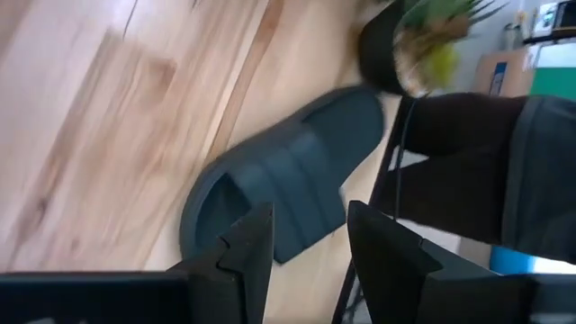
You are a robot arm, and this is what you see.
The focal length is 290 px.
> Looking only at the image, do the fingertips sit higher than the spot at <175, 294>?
yes
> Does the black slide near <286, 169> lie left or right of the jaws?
left
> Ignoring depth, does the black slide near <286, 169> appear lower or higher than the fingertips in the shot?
higher
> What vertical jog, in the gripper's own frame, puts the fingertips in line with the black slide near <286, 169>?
24 mm down
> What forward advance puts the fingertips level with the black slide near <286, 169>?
about 112 mm
